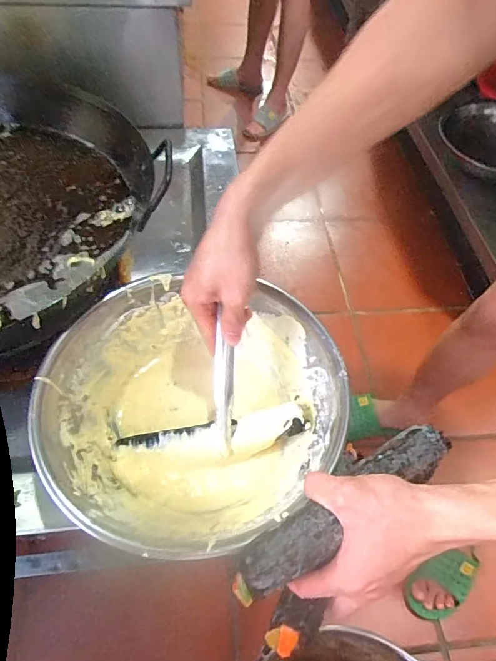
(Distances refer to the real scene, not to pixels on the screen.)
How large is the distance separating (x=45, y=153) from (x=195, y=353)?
38.7cm

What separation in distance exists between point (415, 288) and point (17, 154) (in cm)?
111.9

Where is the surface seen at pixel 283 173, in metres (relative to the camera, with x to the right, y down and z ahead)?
(0.028, -0.122, 0.332)

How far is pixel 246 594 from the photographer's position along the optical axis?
0.273 metres

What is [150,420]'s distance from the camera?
1.529 ft

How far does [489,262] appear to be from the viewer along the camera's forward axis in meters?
1.276

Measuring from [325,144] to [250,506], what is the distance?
1.048 feet

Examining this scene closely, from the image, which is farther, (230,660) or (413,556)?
(230,660)

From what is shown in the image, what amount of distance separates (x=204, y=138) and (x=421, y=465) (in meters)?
0.711

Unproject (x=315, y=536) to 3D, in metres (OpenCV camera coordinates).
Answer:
(0.046, 0.142, 0.294)

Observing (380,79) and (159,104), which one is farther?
(159,104)

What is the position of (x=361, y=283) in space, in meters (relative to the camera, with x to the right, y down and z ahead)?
(0.362, -0.151, 1.363)

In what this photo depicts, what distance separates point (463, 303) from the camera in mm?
1280

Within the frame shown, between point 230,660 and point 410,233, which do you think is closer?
point 230,660

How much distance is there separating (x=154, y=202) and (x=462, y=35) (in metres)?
0.314

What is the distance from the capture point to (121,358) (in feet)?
1.597

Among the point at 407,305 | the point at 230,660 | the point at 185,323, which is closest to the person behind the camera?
the point at 185,323

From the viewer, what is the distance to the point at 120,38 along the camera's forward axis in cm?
72.7

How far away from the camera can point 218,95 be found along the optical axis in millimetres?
1965

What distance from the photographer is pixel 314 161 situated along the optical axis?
0.333 metres

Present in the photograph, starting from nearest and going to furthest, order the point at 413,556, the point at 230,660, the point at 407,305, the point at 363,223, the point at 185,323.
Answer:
the point at 413,556 < the point at 185,323 < the point at 230,660 < the point at 407,305 < the point at 363,223

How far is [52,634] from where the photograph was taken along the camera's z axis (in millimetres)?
817

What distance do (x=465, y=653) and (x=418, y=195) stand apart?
45.26 inches
